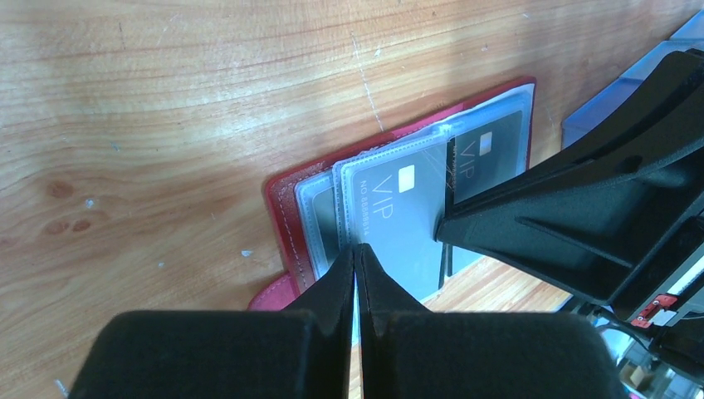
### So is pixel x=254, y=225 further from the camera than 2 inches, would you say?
yes

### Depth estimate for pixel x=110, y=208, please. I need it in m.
0.100 metres

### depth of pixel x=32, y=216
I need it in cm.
9.1 centimetres

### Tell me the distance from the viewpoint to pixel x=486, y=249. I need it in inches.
6.7 inches

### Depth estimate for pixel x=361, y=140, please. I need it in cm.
14.5 centimetres

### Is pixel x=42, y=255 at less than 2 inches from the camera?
no

